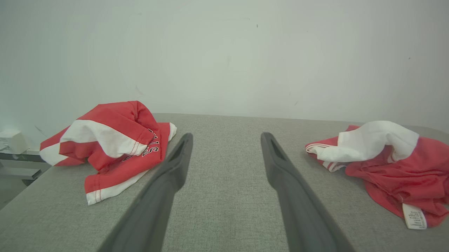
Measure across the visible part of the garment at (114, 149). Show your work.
Real size ≈ 12.9 cm
Endpoints: (88, 112), (136, 181)
Size in pixels = √((136 - 88)² + (181 - 112)²) = 84 px
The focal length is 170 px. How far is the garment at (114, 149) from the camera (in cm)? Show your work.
Distance = focal length × real size / size in pixels = 170 × 12.9 / 84 = 26.1 cm
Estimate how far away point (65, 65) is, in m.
0.567
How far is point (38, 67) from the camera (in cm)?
56.5
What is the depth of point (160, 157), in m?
0.277
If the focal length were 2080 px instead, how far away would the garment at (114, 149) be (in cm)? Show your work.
Distance = focal length × real size / size in pixels = 2080 × 12.9 / 84 = 319.4 cm
